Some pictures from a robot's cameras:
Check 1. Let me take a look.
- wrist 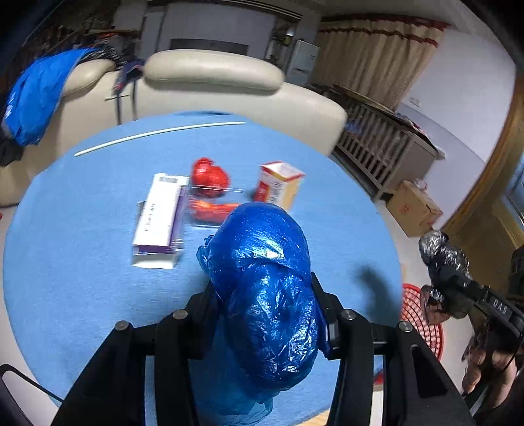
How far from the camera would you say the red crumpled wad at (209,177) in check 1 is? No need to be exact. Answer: Its depth is about 0.30 meters.
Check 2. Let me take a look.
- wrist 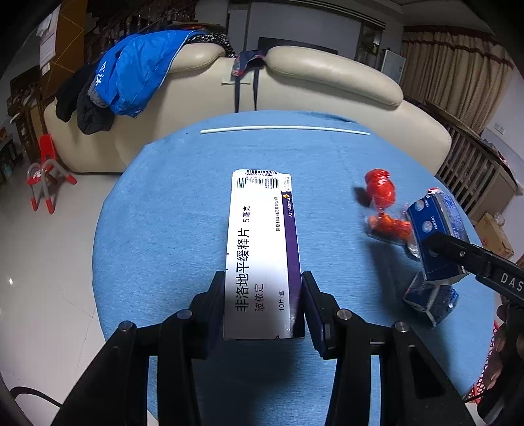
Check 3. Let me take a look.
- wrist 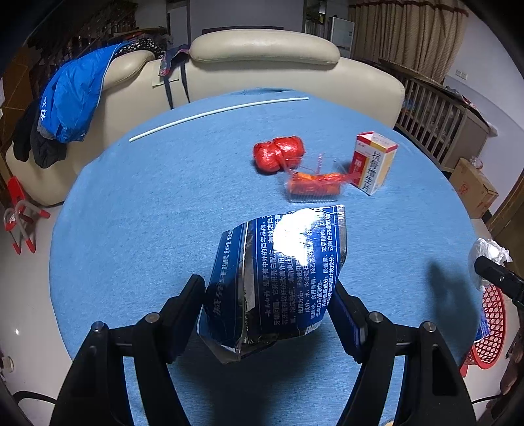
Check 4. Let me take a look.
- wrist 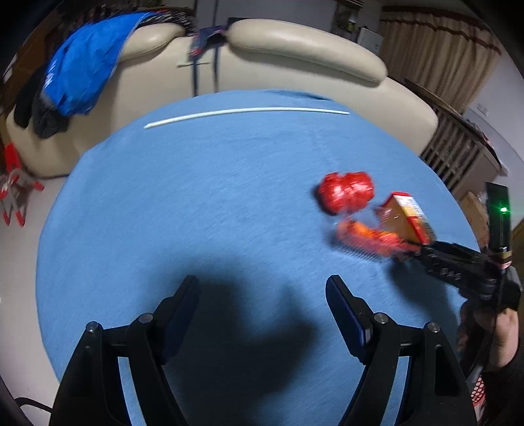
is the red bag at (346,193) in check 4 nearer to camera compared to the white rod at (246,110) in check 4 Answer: yep
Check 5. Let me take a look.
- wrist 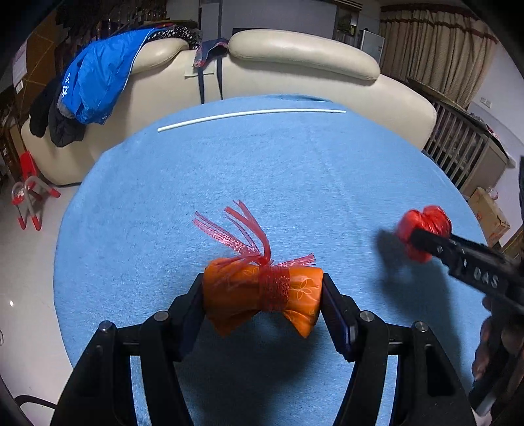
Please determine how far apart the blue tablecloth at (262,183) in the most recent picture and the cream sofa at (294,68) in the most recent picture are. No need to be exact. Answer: Close to 0.53 meters.
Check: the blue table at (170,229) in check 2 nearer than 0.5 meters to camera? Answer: yep
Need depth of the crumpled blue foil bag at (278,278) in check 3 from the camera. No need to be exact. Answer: The crumpled blue foil bag at (278,278) in check 3 sits about 0.09 meters away.
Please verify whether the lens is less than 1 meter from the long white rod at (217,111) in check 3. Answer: yep
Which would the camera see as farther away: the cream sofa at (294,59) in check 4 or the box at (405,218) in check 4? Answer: It's the cream sofa.
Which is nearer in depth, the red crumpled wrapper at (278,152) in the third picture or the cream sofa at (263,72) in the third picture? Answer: the red crumpled wrapper
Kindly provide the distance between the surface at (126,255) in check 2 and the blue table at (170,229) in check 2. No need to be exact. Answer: 0.07 meters
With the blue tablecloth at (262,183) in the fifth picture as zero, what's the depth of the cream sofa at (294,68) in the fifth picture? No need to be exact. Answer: Depth difference is 0.24 meters.
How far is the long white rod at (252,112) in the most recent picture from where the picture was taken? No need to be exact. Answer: About 0.45 meters from the camera.
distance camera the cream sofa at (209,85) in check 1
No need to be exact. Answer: It's about 0.56 meters away.
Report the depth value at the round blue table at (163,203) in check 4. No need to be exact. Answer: Its depth is about 0.22 meters.
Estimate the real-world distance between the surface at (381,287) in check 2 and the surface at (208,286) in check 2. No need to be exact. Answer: Around 0.20 meters.
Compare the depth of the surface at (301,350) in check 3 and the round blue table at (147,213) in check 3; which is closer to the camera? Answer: Closer: the surface at (301,350) in check 3
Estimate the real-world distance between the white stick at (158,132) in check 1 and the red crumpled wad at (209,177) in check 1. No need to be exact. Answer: Roughly 0.33 meters in a straight line.
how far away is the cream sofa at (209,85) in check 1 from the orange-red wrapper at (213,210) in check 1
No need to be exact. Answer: approx 0.56 meters
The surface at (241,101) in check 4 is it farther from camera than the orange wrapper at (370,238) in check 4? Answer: yep
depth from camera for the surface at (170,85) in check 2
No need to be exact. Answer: It's 0.60 meters away.
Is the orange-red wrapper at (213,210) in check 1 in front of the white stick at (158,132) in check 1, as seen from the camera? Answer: yep
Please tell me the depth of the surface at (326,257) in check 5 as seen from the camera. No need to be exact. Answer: The surface at (326,257) in check 5 sits about 0.20 meters away.
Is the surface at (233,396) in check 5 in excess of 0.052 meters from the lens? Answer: yep
